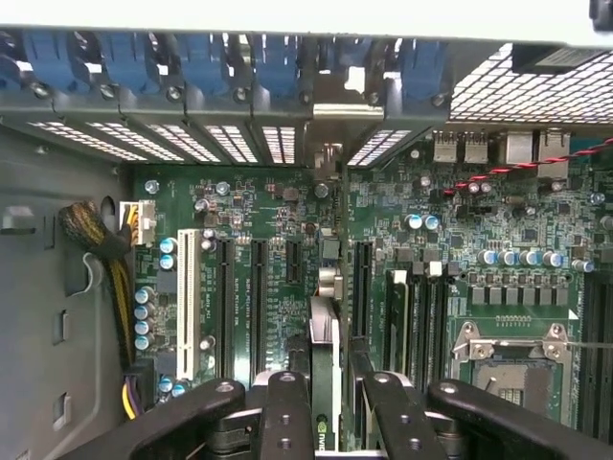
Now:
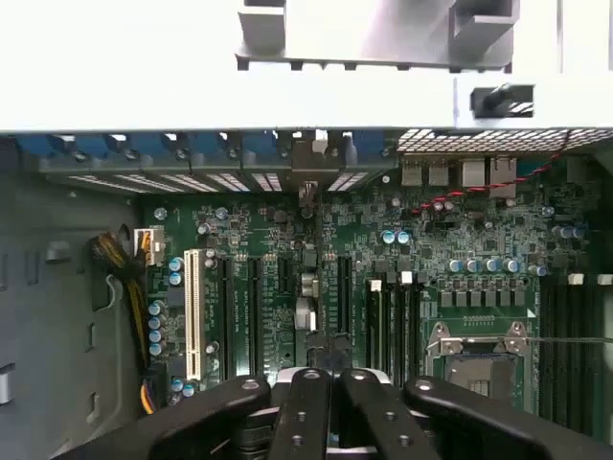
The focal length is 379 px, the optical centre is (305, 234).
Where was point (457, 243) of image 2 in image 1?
[492, 232]
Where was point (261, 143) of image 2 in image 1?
[279, 78]
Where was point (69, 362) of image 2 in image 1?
[31, 357]
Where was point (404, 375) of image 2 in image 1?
[427, 379]
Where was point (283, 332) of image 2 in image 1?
[290, 327]
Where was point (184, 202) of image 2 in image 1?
[180, 175]
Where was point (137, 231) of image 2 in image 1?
[123, 204]
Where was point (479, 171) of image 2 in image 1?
[526, 146]
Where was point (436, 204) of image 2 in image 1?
[472, 185]
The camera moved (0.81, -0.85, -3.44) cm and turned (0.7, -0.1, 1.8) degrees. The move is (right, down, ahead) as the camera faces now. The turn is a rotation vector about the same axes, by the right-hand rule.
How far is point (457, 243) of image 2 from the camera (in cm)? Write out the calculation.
In image 1: (492, 232)
Lens distortion: small
Corrected for the turn = (492, 232) rotated by (-0.7, 0.1, -1.8) degrees = (493, 231)
Disparity in x = 493 − 457 = 36 px
Pixels from centre = 493 − 305 = 188 px
Depth = (focal length × move right − pixels from centre × move ahead) / disparity = (379 × 0.81 − 188 × (-3.44)) / 36 = (306.99 − (-646.72)) / 36 = 953.71 / 36 = 26.5 cm
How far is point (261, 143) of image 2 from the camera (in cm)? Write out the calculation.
In image 1: (279, 78)
Lens distortion: small
Corrected for the turn = (279, 78) rotated by (-0.7, 0.1, -1.8) degrees = (275, 84)
Disparity in y = 84 − 143 = -59 px
Pixels from centre = 84 − 234 = -150 px
Depth = (focal length × move down − pixels from centre × move ahead) / disparity = (379 × (-0.85) − (-150) × (-3.44)) / (-59) = (-322.15 − 516) / (-59) = -838.15 / (-59) = 14.2 cm
